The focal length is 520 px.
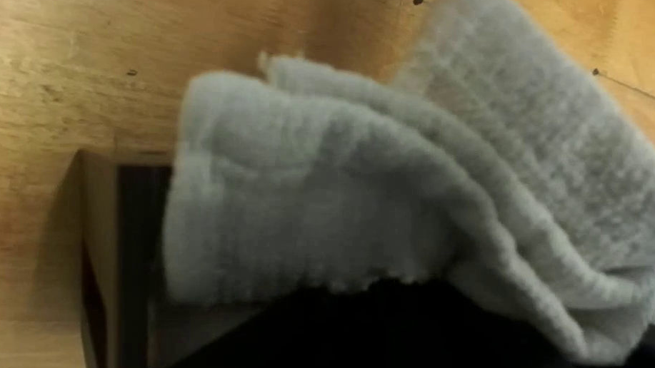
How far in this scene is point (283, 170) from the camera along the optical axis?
3.71 inches

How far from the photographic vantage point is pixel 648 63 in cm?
37.6

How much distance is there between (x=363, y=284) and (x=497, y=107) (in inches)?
1.79

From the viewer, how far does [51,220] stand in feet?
0.68

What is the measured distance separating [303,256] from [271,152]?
2.6 cm

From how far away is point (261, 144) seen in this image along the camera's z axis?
90 mm

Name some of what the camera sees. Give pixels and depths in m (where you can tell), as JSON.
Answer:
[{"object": "box", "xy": [141, 232]}, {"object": "cloth", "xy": [489, 118], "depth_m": 0.100}]

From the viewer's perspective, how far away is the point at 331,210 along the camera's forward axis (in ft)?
0.33

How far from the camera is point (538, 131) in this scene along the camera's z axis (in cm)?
9.9

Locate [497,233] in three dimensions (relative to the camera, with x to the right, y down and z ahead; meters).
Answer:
(0.031, 0.009, 0.099)

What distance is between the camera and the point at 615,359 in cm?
10.5

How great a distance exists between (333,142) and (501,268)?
40 mm

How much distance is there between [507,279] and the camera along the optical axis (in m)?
0.10

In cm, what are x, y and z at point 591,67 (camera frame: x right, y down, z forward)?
(17.1, -7.6, 34.8)

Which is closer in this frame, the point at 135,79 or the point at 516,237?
the point at 516,237

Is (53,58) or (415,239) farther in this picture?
(53,58)

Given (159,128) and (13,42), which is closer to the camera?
(13,42)

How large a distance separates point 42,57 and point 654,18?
38.4 centimetres
